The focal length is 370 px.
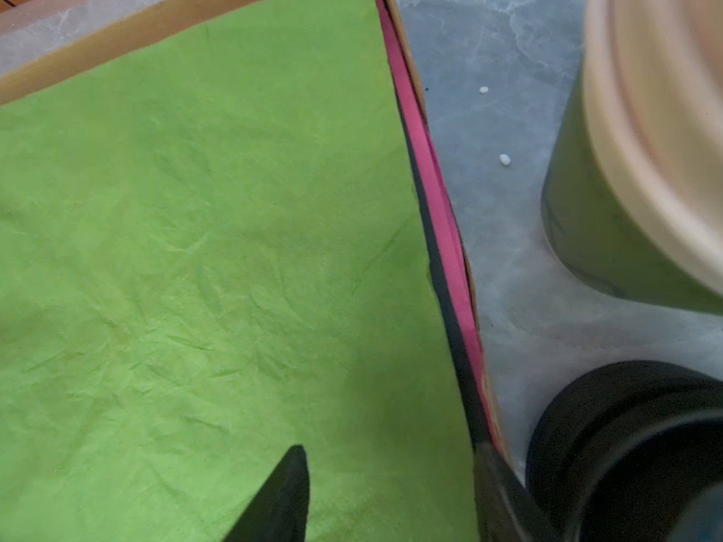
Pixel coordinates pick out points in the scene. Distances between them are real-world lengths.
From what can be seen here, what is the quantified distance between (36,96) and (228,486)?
172mm

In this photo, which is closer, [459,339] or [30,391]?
[459,339]

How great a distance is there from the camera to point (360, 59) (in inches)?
5.22

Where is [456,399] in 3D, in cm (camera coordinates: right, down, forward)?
(3.1, 3.8, 11.7)

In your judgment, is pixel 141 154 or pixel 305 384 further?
pixel 141 154

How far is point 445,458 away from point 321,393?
1.76 inches

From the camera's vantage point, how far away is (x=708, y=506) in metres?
0.080

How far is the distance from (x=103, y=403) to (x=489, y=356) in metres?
0.150

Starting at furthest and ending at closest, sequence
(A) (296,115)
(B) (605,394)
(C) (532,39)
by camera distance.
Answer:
(C) (532,39)
(A) (296,115)
(B) (605,394)

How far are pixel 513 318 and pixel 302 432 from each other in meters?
0.092

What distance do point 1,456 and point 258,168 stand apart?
14.2 cm

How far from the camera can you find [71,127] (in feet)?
0.536

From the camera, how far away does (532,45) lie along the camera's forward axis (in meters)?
0.161

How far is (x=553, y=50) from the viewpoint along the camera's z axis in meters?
0.158

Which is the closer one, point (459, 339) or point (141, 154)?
point (459, 339)

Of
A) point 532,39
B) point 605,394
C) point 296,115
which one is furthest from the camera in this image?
point 532,39

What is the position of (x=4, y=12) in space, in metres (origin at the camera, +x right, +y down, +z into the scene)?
(-0.270, -0.184, 0.295)

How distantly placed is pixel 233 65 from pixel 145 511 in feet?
0.507

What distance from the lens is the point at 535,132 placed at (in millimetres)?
156

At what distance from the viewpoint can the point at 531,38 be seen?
16.1 cm

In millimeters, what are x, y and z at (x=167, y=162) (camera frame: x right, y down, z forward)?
(-76, -40, 151)

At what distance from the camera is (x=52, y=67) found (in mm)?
164

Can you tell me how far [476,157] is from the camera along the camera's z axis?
161 mm
